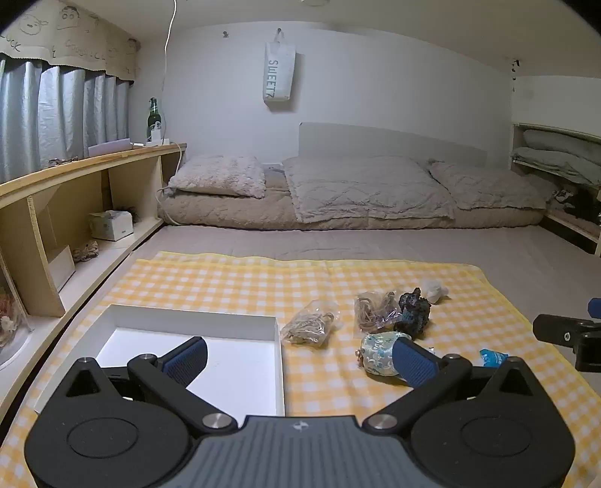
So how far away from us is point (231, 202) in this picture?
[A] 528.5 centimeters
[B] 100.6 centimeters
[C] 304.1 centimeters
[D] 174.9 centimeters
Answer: B
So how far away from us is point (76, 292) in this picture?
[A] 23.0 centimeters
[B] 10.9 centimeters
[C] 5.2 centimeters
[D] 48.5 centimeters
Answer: D
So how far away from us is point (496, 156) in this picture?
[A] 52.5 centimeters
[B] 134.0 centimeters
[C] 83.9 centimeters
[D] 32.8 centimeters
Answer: B
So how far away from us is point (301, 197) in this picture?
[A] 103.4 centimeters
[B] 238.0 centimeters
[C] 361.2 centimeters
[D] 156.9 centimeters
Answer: A
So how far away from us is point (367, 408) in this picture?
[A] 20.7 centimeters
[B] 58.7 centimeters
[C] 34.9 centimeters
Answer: C
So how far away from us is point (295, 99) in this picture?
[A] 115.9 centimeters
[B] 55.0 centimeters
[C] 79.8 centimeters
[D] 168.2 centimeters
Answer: A
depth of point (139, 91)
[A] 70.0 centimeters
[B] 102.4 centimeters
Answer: B
